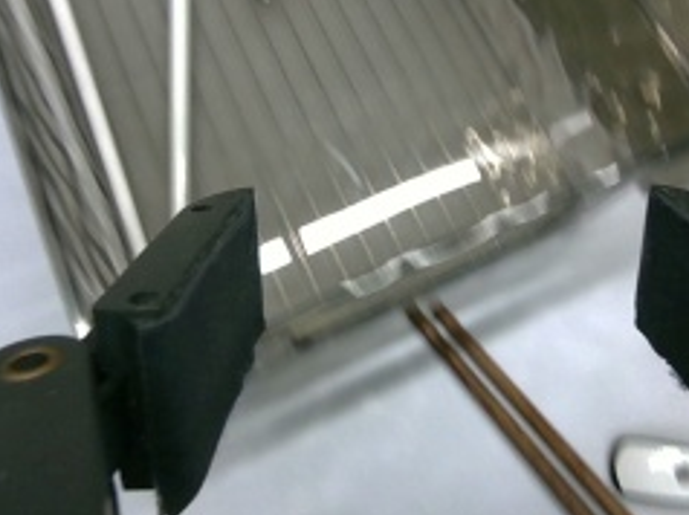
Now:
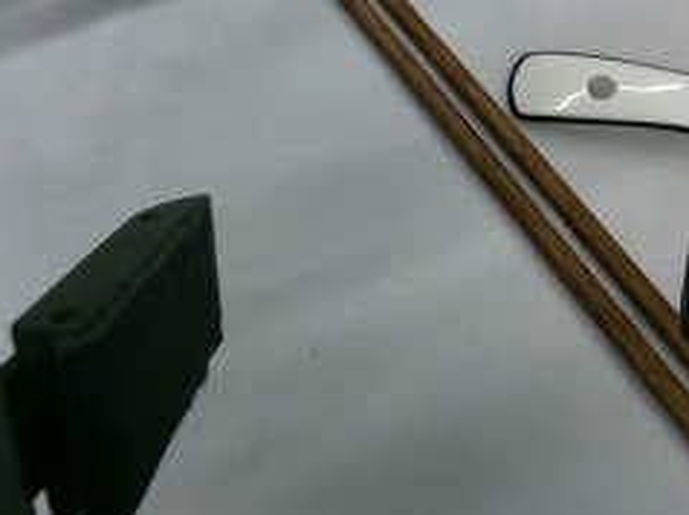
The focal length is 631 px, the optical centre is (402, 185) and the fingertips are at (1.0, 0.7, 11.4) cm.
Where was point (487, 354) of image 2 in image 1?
out of view
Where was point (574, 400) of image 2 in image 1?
out of view
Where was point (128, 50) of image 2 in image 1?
[326, 457]
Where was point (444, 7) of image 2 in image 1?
[557, 403]
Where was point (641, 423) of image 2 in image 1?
out of view
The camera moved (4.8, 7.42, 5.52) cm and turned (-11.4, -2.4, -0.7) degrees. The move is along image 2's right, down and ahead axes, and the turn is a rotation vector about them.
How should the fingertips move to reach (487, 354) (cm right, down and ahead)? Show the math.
Match in image 1: out of view, so can't triangulate
Estimated depth ≈ 14.3 cm
Right of the camera = (x − centre x) × depth / focal length = (487 − 402) × 14.3 / 631 = 1.9 cm
Down from the camera = (y − centre y) × depth / focal length = (354 − 185) × 14.3 / 631 = 3.8 cm
Offset = (right, down, depth) − fingertips = (1.9, 3.8, 14.3) − (1.0, 0.7, 11.4) = (0.9, 3.1, 2.9) cm
Between the fingers? no
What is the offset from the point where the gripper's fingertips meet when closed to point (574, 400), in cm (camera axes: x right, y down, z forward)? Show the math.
Match in image 1: out of view, so can't triangulate
Estimated depth ≈ 14.4 cm
Right of the camera = (x − centre x) × depth / focal length = (574 − 402) × 14.4 / 631 = 3.9 cm
Down from the camera = (y − centre y) × depth / focal length = (400 − 185) × 14.4 / 631 = 4.9 cm
Offset = (right, down, depth) − fingertips = (3.9, 4.9, 14.4) − (1.0, 0.7, 11.4) = (2.9, 4.2, 3.0) cm
Between the fingers? no
